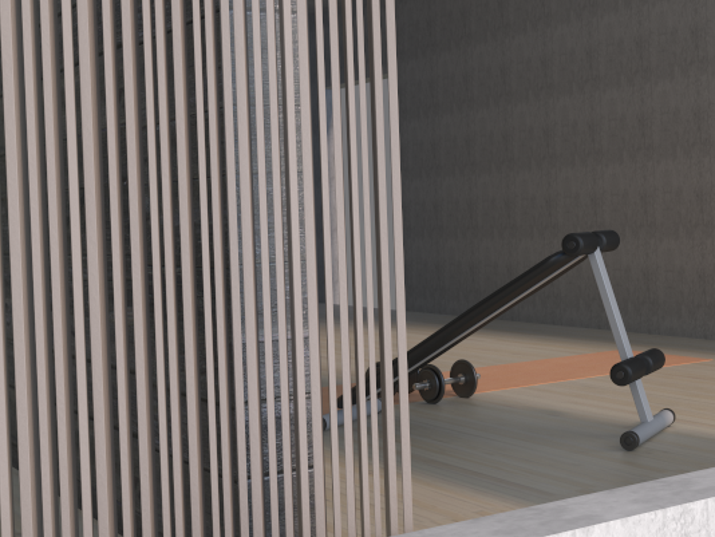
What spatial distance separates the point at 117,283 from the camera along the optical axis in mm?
1912

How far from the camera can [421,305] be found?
10.0m

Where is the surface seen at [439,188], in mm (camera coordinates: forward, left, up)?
(9657, -673, 656)

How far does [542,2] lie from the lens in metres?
8.34

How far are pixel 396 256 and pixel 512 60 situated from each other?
22.3 ft

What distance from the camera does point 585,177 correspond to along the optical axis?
804 cm

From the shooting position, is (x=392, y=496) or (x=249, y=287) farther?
(x=392, y=496)

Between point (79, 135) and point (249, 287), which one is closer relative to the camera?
point (249, 287)

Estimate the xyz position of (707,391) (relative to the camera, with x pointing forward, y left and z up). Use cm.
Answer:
(516, -155, -55)

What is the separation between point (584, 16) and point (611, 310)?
13.9 feet

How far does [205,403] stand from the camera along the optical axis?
2711mm

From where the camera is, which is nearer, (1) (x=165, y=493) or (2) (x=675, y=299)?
(1) (x=165, y=493)

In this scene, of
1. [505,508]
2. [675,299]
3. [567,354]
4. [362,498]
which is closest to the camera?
[362,498]

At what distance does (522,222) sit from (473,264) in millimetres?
736

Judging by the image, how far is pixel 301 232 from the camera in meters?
2.64

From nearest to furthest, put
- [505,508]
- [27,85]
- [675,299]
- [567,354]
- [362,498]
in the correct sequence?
[27,85] → [362,498] → [505,508] → [567,354] → [675,299]

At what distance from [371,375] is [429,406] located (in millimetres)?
3045

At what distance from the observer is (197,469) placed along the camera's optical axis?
1.98 metres

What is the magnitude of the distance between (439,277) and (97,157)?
7895 mm

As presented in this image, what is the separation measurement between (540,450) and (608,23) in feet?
14.5

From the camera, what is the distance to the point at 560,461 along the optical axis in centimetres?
390

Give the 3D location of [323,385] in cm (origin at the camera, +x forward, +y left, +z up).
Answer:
(596, 16, -58)

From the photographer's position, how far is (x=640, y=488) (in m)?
2.38
